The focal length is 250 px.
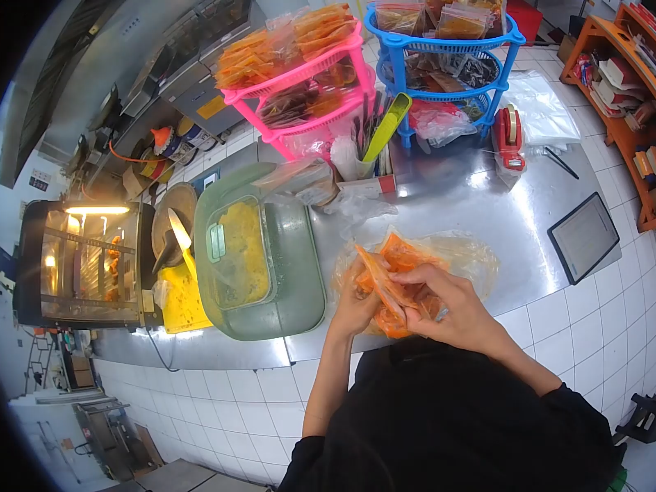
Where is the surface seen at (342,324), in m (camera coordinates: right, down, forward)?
(0.019, 0.108, 0.337)

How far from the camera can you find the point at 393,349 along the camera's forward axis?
1.348 ft

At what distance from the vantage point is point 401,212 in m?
0.58

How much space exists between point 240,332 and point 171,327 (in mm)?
362

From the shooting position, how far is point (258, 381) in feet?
5.02

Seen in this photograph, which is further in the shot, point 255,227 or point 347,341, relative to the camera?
point 255,227

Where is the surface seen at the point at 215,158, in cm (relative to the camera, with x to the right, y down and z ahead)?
(-106.6, -80.0, 208.0)

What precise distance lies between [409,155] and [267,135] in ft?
1.27

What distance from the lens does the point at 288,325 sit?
609mm

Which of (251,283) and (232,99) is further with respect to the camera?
(251,283)

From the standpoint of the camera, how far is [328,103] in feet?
1.50

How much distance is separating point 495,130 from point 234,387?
6.925ft

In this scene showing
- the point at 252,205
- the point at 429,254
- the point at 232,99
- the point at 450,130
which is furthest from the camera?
the point at 252,205

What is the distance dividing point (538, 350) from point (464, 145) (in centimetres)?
129.8

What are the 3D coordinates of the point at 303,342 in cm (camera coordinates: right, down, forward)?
(-6.3, 23.5, 58.6)

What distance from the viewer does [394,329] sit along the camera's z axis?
0.32 m

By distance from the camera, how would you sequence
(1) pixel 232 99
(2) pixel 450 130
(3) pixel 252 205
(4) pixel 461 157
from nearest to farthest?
(1) pixel 232 99, (2) pixel 450 130, (4) pixel 461 157, (3) pixel 252 205

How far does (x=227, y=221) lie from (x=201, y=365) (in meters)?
0.50

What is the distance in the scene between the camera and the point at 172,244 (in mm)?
732

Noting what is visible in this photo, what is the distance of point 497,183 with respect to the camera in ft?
1.69

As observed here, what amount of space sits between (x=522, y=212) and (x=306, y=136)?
0.57m

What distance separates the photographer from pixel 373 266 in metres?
0.26

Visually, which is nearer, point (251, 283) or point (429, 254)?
point (429, 254)
